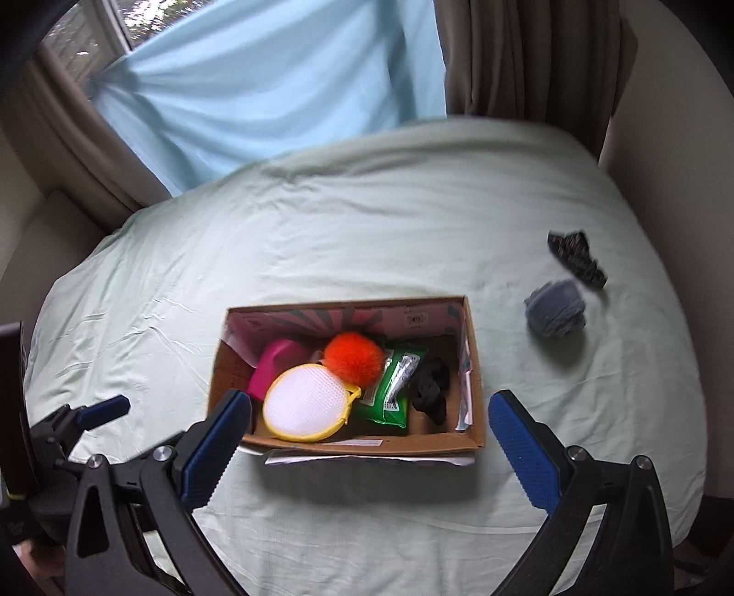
Of the dark patterned cloth at pixel (577,258) and the cardboard box at pixel (367,442), the one nearer the lens is the cardboard box.
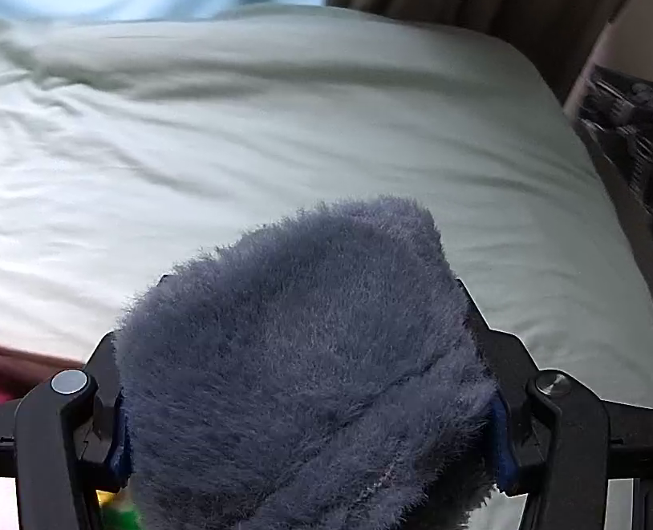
Of the bed at pixel (71,151) and pixel (306,481), the one nearer the lens is pixel (306,481).
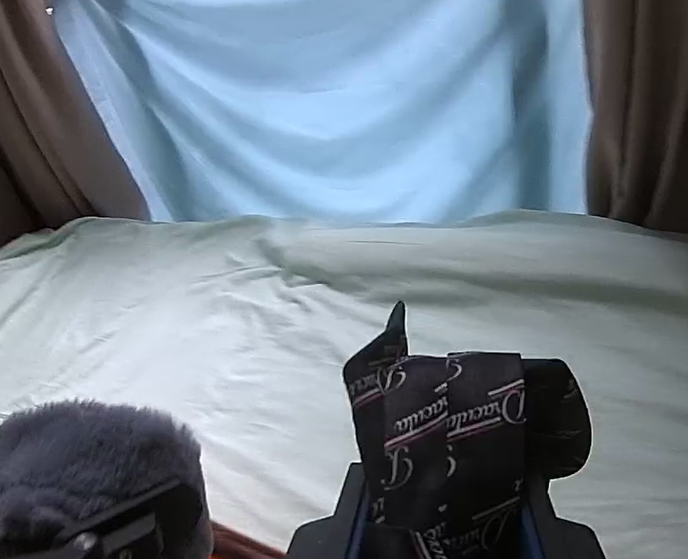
Of pixel (369,477) and pixel (522,203), the one nearer the lens is pixel (369,477).
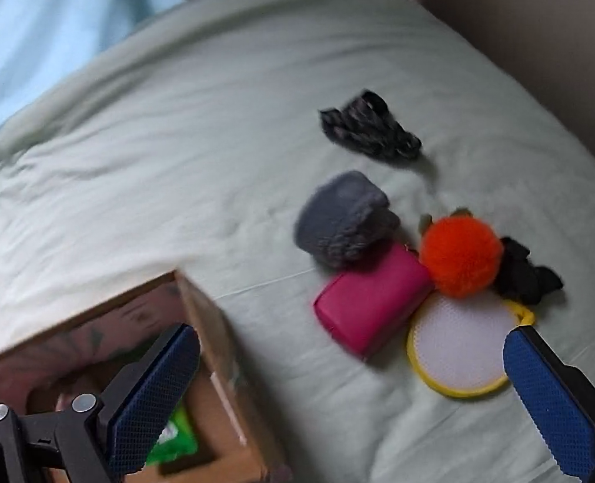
Of pixel (534,284) and pixel (92,283), the one nearer the lens is pixel (534,284).
